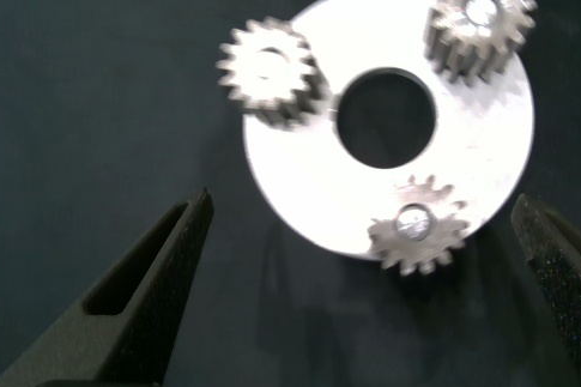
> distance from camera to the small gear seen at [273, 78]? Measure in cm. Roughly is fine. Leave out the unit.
17
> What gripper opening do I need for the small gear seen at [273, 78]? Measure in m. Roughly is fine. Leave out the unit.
0.04
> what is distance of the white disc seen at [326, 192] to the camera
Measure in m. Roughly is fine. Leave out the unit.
0.19
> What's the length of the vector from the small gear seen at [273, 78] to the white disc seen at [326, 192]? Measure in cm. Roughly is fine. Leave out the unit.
6
